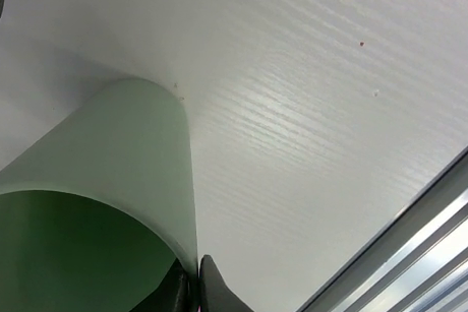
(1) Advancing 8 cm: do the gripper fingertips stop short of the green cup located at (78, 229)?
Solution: No.
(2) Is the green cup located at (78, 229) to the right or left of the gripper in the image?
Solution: Left.
